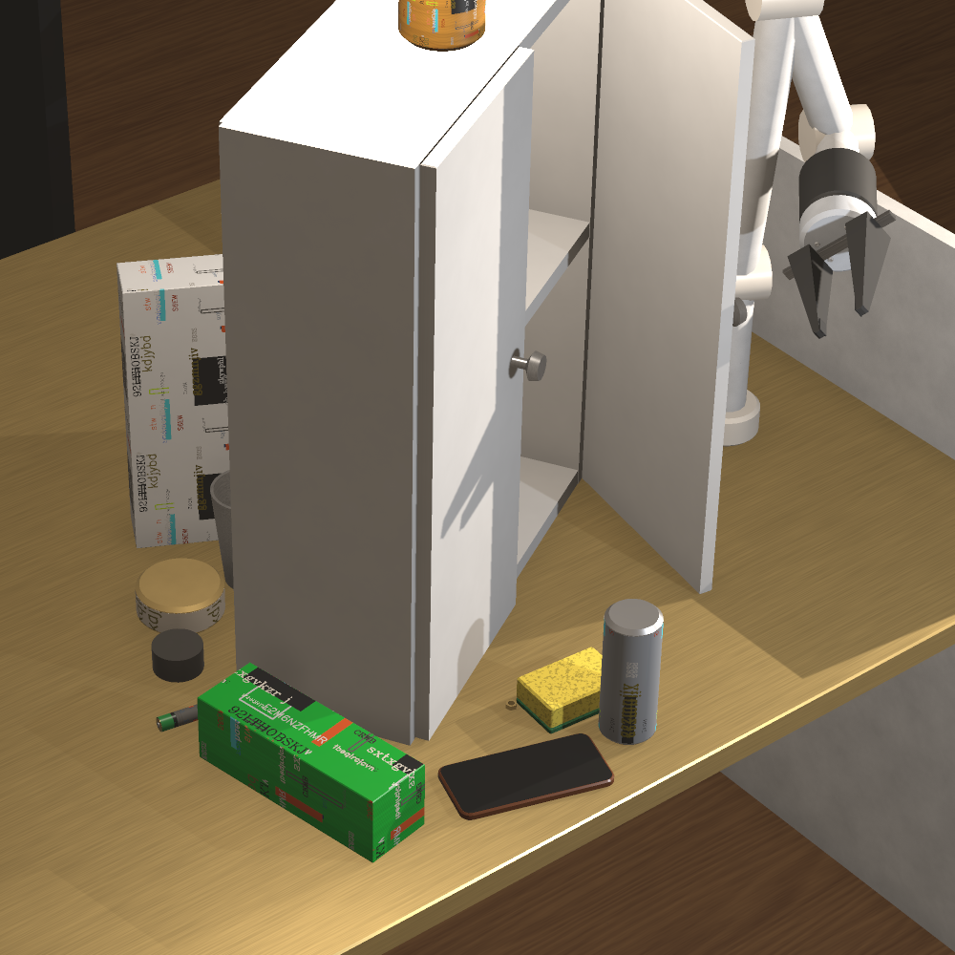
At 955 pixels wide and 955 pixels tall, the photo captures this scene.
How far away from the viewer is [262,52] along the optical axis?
526.8cm

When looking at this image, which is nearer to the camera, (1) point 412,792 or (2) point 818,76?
(1) point 412,792

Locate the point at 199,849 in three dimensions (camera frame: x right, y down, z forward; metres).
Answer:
(-0.243, 0.325, 2.716)

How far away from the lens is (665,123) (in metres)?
2.831

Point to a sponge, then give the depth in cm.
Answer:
(562, 690), 285.6 cm

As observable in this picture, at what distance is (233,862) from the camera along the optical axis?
2703 millimetres

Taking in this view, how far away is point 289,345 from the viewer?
8.639 ft

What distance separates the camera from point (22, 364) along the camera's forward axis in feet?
10.943

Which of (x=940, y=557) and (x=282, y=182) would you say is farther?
(x=940, y=557)

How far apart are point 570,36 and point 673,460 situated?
1.375 feet

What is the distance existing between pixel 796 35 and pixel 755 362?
0.541 m

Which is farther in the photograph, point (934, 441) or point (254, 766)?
point (934, 441)

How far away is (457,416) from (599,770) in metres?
0.356

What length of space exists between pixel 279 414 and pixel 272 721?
0.914 ft

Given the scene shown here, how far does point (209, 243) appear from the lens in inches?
139.63

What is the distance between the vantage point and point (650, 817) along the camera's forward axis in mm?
3705

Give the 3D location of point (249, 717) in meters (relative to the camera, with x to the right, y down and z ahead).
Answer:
(-0.201, 0.212, 2.754)

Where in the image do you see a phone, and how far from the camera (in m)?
(525, 776), 2.791 m

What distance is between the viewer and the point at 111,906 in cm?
265.5
